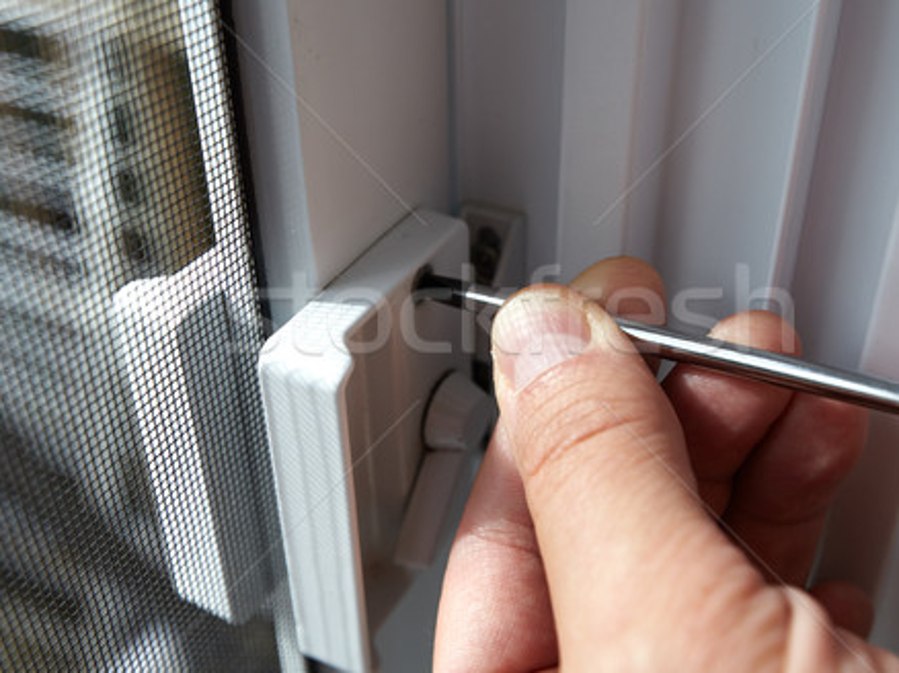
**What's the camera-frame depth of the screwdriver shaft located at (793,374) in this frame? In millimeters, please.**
181 millimeters

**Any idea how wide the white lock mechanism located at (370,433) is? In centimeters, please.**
3.3 centimeters

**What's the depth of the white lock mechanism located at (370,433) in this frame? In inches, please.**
8.0 inches

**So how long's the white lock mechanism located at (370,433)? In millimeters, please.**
72 millimeters

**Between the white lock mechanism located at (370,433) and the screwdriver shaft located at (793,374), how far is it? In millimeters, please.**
67 millimeters

